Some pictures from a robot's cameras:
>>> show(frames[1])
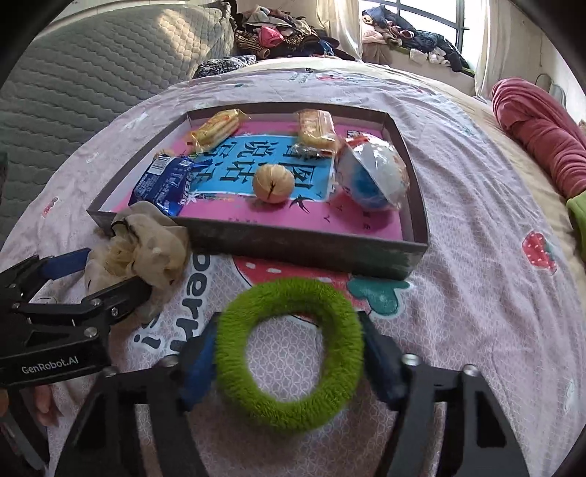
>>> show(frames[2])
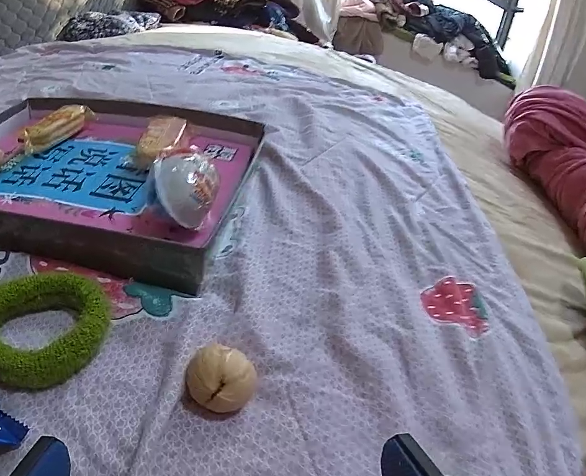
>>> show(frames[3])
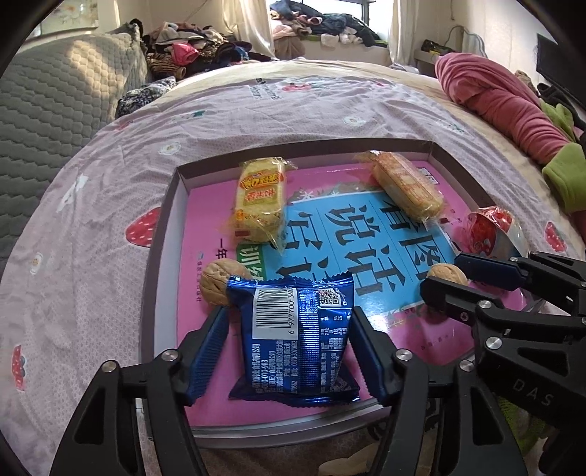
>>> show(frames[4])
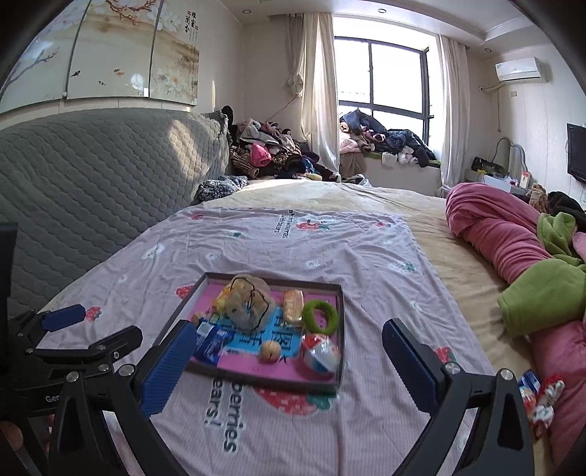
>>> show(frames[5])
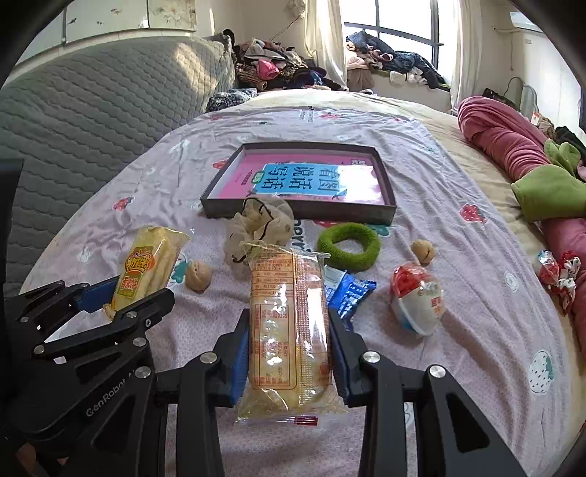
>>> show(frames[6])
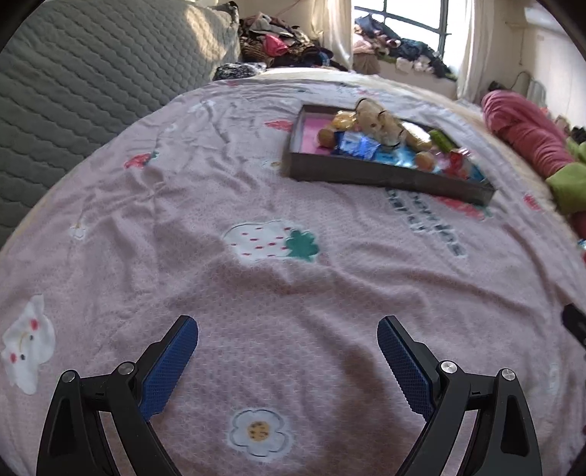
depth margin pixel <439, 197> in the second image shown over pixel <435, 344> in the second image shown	20 centimetres.
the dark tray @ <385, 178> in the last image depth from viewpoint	26 centimetres.
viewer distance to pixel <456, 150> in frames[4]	200 centimetres.
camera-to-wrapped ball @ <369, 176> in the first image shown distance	13 centimetres.
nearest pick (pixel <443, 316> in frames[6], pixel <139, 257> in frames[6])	Pixel <443, 316> in frames[6].
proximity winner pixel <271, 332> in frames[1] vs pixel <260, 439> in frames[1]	Pixel <260, 439> in frames[1].
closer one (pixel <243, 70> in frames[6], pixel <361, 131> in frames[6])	Pixel <361, 131> in frames[6].
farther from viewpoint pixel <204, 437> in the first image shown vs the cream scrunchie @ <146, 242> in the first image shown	The cream scrunchie @ <146, 242> in the first image shown.
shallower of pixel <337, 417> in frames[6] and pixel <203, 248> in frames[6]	Pixel <337, 417> in frames[6].
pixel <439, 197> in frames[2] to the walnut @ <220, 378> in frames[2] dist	36 centimetres.
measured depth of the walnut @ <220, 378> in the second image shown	15 centimetres.
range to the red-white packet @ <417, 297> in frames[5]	17 centimetres.
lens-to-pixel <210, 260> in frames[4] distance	58 centimetres.
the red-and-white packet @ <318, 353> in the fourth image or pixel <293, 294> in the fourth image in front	The red-and-white packet @ <318, 353> in the fourth image.
